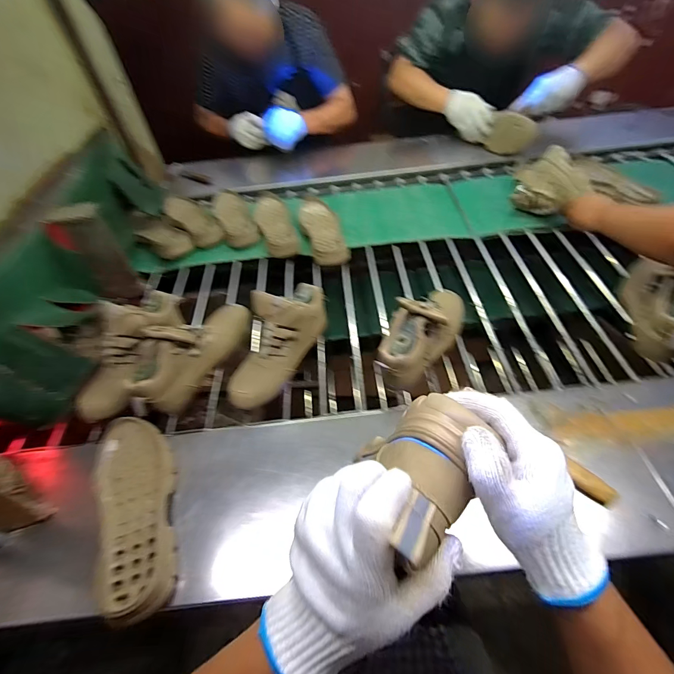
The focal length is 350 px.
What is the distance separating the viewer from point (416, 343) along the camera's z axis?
0.60 metres

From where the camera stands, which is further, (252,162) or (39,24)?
(252,162)

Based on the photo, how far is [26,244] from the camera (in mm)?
617

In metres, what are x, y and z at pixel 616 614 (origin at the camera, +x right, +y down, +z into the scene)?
(0.211, 0.209, 0.268)

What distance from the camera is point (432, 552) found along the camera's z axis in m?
0.25

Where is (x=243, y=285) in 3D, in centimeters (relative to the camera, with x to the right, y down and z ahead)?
(-23.2, -12.8, 87.8)

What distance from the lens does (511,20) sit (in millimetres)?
1129

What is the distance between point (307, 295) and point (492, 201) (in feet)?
2.33

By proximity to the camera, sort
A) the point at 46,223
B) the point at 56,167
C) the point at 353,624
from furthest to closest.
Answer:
1. the point at 56,167
2. the point at 46,223
3. the point at 353,624

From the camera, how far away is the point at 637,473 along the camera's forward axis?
0.51 meters

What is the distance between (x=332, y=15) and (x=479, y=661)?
1.60m

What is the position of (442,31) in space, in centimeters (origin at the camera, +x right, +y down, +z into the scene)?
(34.3, -99.2, 114.9)

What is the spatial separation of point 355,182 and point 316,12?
20.34 inches

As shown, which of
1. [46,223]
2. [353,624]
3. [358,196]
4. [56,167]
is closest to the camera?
[353,624]

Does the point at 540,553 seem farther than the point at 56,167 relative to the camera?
No

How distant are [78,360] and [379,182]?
3.067 ft

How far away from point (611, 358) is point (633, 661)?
0.54m

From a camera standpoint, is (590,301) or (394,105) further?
(394,105)

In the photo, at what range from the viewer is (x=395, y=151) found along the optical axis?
4.199 feet

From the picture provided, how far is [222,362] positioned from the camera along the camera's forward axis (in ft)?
2.29

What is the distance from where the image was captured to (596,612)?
0.893 ft

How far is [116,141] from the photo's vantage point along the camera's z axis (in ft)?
3.08

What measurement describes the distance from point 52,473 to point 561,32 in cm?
183.4
